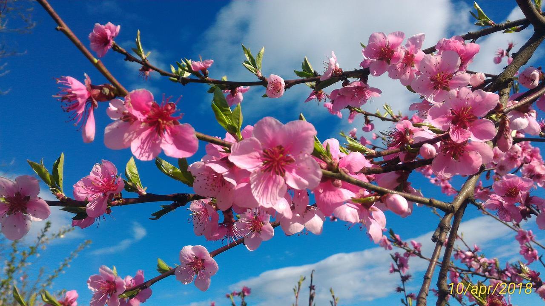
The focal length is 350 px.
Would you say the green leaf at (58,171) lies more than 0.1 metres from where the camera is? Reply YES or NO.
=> YES
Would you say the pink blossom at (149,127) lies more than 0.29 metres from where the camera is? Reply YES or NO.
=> NO
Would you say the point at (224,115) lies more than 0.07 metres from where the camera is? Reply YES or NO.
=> YES
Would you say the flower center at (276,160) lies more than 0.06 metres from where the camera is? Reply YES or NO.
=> YES
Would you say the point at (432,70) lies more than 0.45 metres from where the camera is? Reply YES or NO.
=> NO
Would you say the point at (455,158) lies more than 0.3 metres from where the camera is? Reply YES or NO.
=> NO
